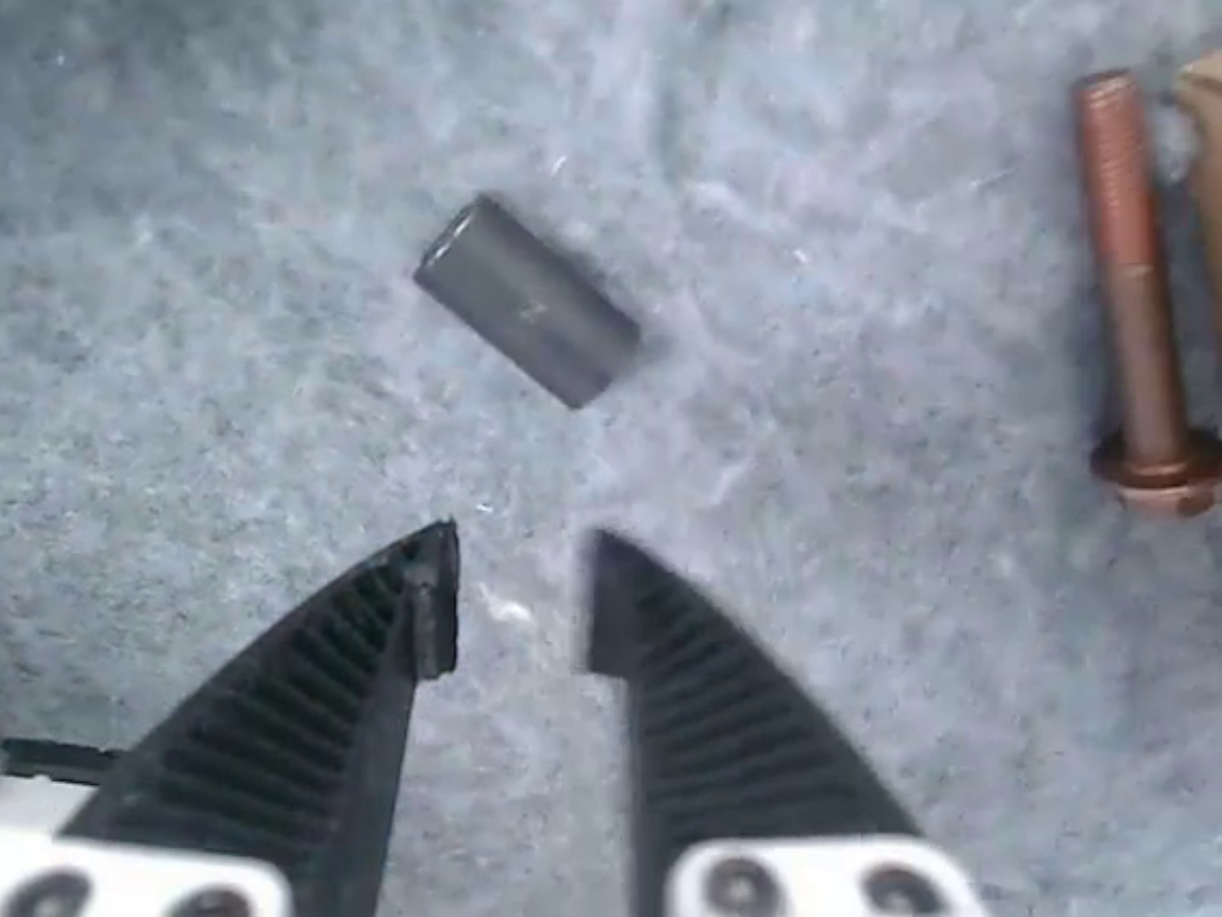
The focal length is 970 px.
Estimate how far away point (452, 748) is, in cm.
22.4
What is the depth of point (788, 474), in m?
0.191
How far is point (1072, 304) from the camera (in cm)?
17.4
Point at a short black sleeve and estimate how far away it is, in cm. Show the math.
Position in the image: (530, 300)
Edge pixels: (446, 231), (624, 374)
Span in the image = sqrt((624 - 446)^2 + (374 - 231)^2) = 228 px
True span: about 4.1 cm
Depth = focal length * true span / span in the image = 970 * 4.1 / 228 = 17.4 cm
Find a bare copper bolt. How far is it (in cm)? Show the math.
Position in the image: (1130, 291)
Edge pixels: (1138, 87), (1159, 509)
Span in the image = sqrt((1159 - 1138)^2 + (509 - 87)^2) = 423 px
True span: about 7.2 cm
Depth = focal length * true span / span in the image = 970 * 7.2 / 423 = 16.5 cm
